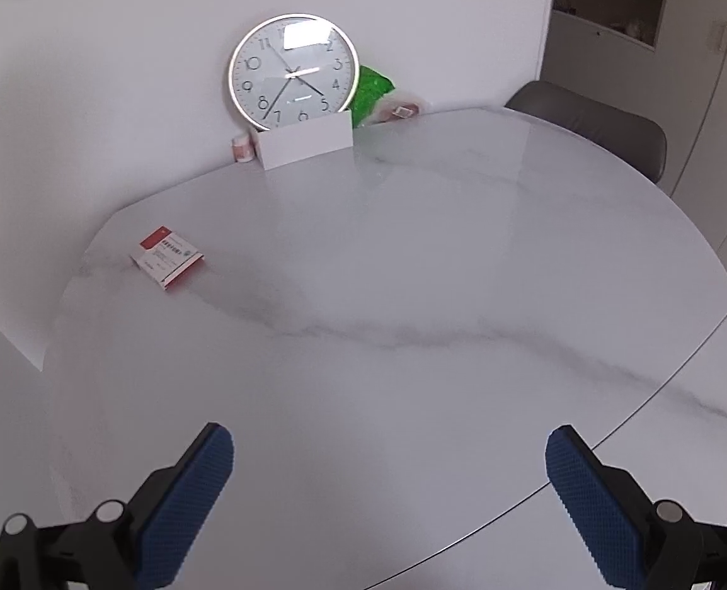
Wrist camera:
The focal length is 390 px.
(1) Depth estimate for the spot at pixel 383,451, please. No need to be exact.
Solution: 14 in
(2) Work out how far the spot at pixel 77,473 is from the camera's viewpoint. No need to be exact.
Solution: 13 in
(3) camera to the spot at pixel 438,274 distance pls
No need to be exact.
Solution: 20 in
(4) More than 10 in between the camera and the spot at pixel 365,170?
Solution: Yes
(5) Let me know the depth of the spot at pixel 228,560. No need to be exact.
Solution: 11 in
